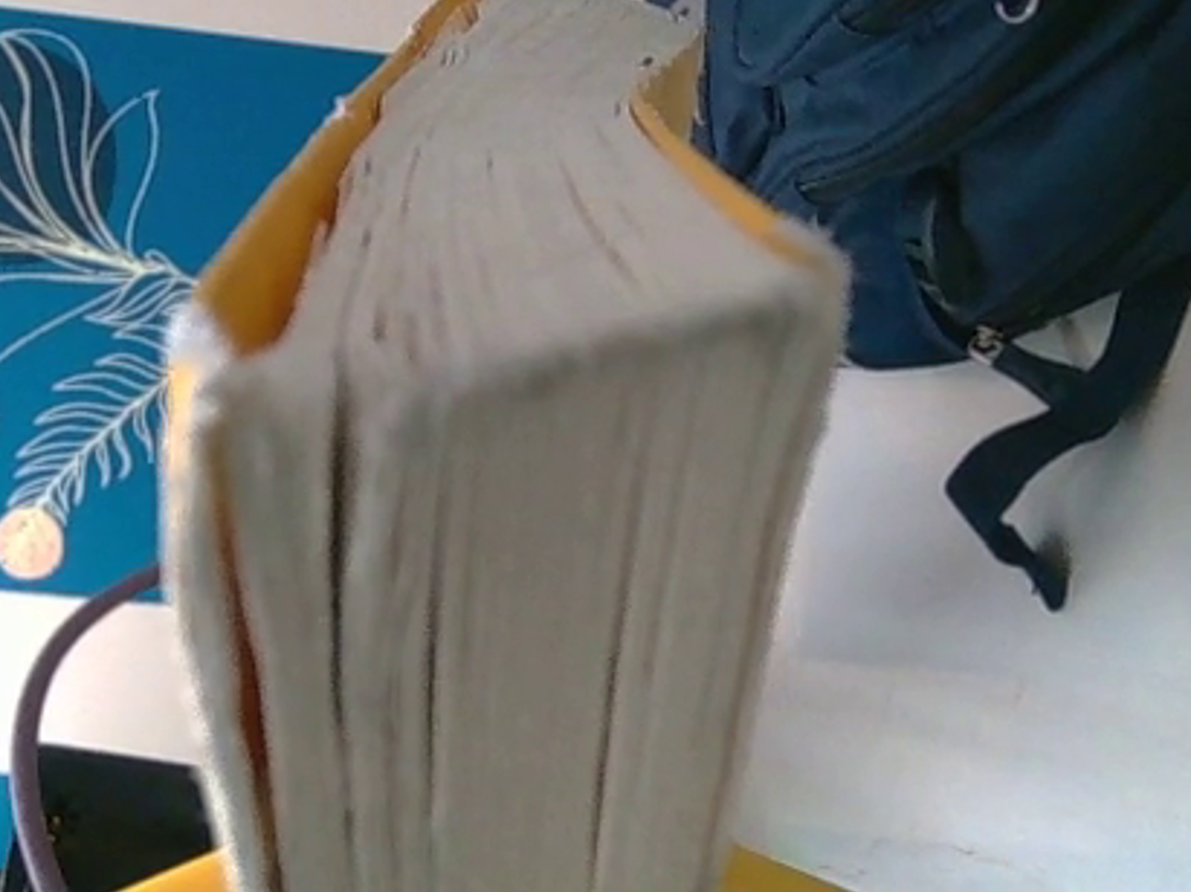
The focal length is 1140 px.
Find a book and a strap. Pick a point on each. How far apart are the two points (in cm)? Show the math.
Book: pixel (502, 366), depth ≈ 4.4 cm
Strap: pixel (1093, 401), depth ≈ 31.7 cm
Offset across the image ≈ 17.0 cm
Depth offset = 31.7 − 4.4 = 27.3 cm
Straight-line distance = √(offset across the image² + depth offset²) = √(17.0² + 27.3²) = 32.2 cm
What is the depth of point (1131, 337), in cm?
30.7
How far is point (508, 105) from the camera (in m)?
0.07
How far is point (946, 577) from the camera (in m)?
0.40
